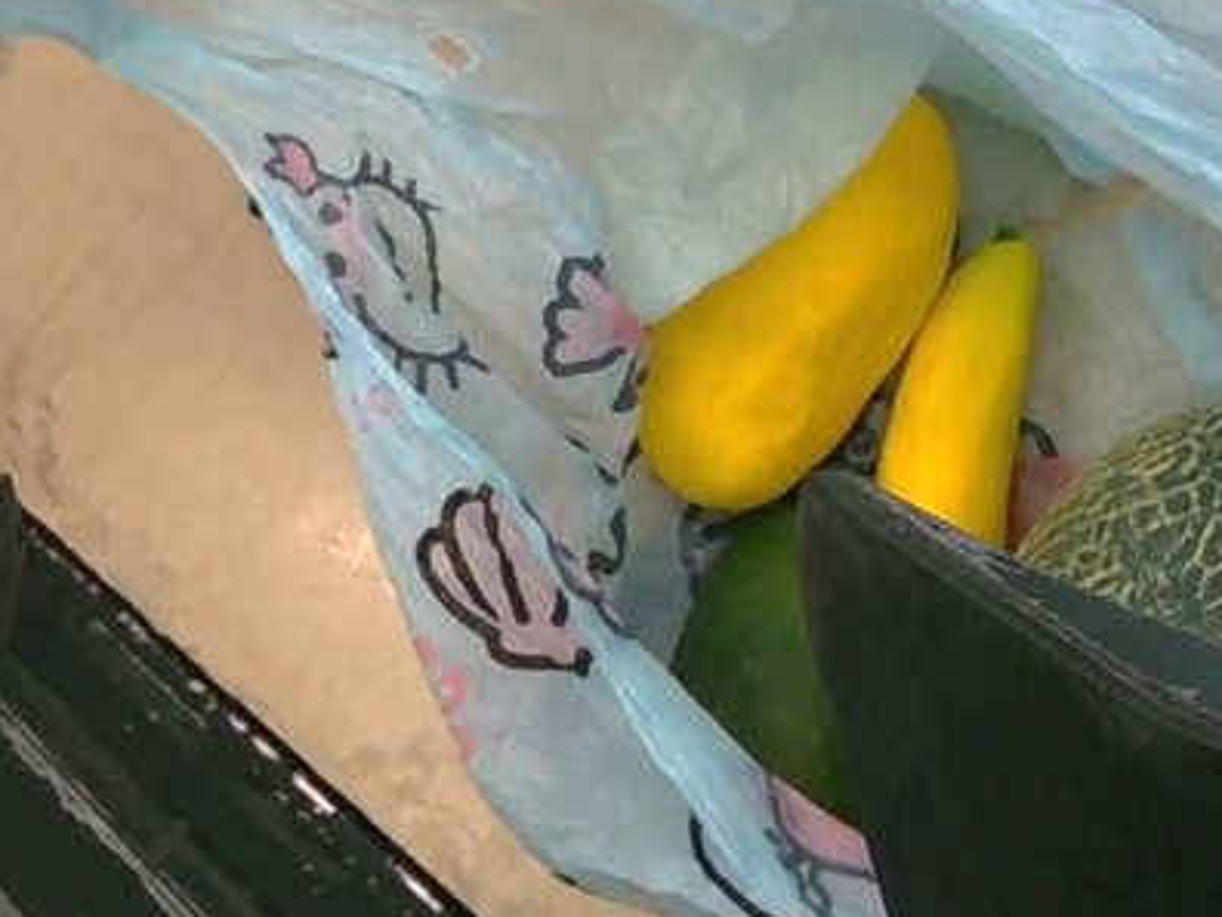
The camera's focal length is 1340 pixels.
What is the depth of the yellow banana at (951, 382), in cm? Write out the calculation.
True size ≈ 2.9 cm
Edges: (901, 375), (1026, 393)
Size in pixels = √((1026 − 901)² + (393 − 375)²) = 126 px
Depth = focal length × true size ÷ size in pixels = 1340 × 2.9 ÷ 126 = 30.8 cm
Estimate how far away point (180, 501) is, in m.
0.478
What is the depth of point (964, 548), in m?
0.120
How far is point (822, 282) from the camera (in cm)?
32.3
